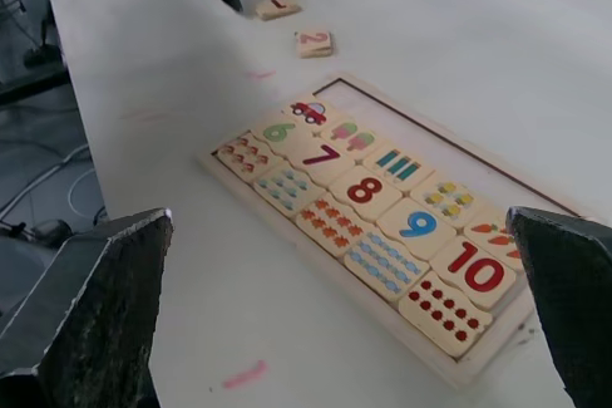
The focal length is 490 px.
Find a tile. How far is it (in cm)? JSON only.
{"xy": [409, 224], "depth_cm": 25.7}
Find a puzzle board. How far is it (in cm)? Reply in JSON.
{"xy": [389, 202], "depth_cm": 26.8}
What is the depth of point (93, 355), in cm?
6.5
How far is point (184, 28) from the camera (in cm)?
42.2
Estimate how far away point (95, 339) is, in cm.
6.6
